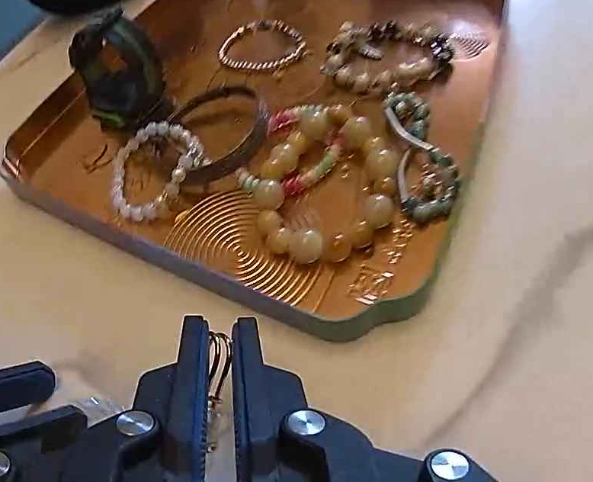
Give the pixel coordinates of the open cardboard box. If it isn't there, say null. null
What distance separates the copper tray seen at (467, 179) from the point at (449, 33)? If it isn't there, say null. 11.8 cm
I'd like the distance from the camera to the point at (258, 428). 8.4 cm
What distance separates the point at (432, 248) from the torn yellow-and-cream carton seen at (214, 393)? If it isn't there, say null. null
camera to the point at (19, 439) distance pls 12.7 cm
